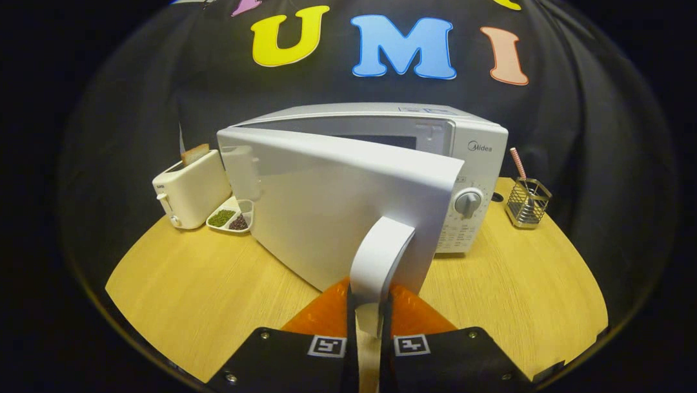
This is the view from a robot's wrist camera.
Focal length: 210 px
How much extra depth does the surface at (359,94) have over the door handle located at (380,261) (centimetres)?
Answer:
51.9
